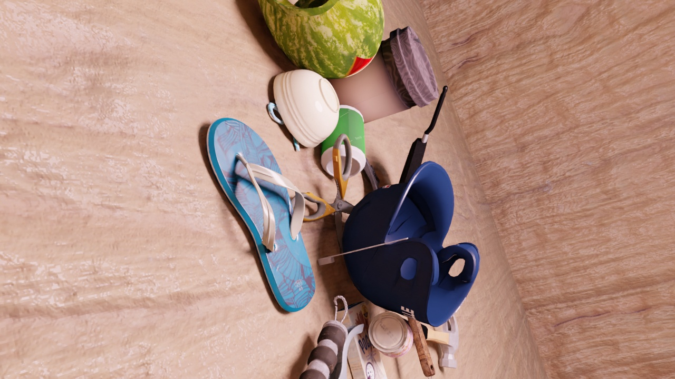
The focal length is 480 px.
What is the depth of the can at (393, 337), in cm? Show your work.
Edge pixels: (391, 311), (391, 357)
Physical size parallel to the image plane ≈ 7.7 cm
Size in the image = 357 − 311 = 46 px
Distance from the camera = focal length × physical size / size in the image = 480 × 7.7 / 46 = 80.3 cm
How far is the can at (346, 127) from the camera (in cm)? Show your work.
Edge pixels: (352, 106), (349, 176)
Physical size parallel to the image plane ≈ 14.1 cm
Size in the image = √((352 − 349)² + (176 − 106)²) = 70 px
Distance from the camera = focal length × physical size / size in the image = 480 × 14.1 / 70 = 96.7 cm
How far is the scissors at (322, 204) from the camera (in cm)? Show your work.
Edge pixels: (338, 136), (341, 250)
Physical size parallel to the image plane ≈ 20.5 cm
Size in the image = √((341 − 338)² + (250 − 136)²) = 114 px
Distance from the camera = focal length × physical size / size in the image = 480 × 20.5 / 114 = 86.3 cm
